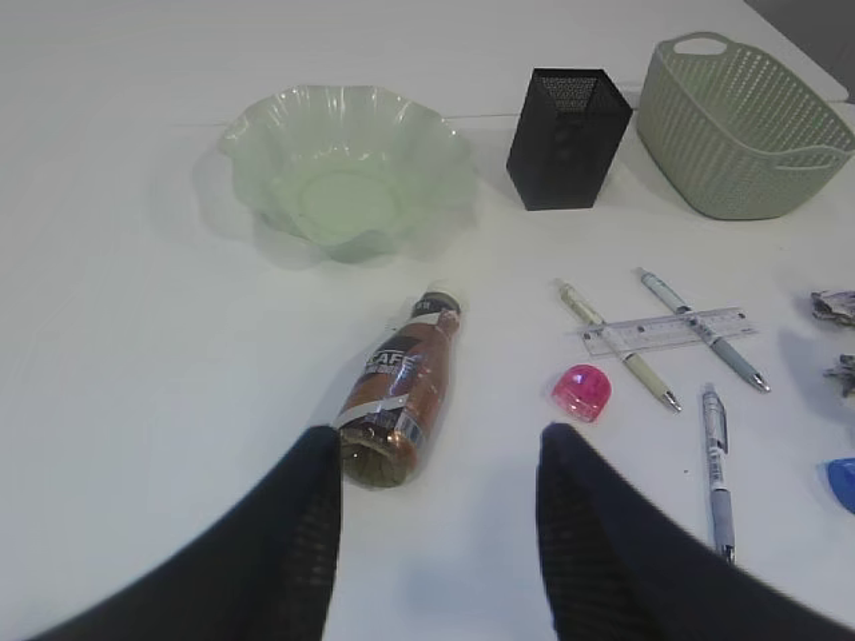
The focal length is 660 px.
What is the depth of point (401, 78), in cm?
76.0
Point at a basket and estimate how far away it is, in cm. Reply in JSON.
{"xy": [746, 107], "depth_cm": 76.2}
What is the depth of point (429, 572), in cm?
39.4
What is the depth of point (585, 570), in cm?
9.0
